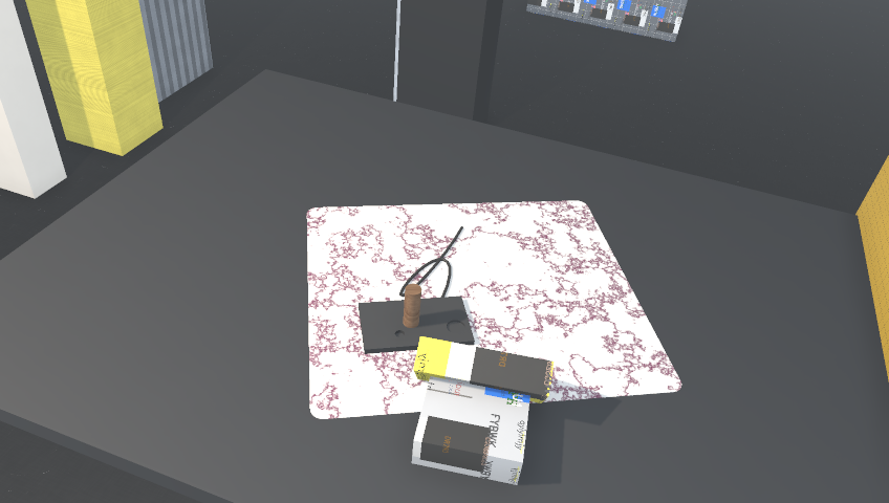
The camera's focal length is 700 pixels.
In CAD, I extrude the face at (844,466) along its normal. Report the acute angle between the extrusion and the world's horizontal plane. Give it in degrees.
90
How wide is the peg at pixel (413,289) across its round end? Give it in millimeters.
20
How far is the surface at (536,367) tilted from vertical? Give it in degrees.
57
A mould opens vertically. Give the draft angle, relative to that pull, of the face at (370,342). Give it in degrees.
90
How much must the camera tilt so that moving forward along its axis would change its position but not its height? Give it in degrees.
39
